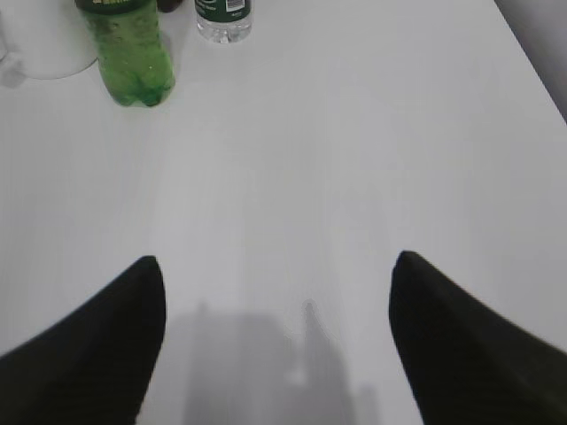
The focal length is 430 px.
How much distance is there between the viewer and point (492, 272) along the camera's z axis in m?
0.261

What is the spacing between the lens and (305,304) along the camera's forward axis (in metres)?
0.244

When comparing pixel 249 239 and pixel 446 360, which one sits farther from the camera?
pixel 249 239

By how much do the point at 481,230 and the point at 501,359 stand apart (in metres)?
0.224

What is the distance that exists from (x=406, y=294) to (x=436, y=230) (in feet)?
0.594

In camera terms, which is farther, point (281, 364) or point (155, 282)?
point (281, 364)

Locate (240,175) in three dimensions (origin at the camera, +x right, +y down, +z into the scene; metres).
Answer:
(-0.031, -0.014, 0.298)

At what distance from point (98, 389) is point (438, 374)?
0.067m

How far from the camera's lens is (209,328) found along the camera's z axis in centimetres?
23.5

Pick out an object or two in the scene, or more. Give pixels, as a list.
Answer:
- small clear water bottle (223, 19)

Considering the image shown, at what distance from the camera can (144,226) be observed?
272 mm

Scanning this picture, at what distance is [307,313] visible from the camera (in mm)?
241

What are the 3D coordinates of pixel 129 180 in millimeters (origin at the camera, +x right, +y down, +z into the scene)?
(-105, -11, 294)

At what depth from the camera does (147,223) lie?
0.896 feet

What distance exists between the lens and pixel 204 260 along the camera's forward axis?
10.18 inches

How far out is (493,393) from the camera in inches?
2.72

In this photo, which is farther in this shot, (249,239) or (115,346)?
(249,239)

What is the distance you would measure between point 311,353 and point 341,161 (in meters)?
0.136
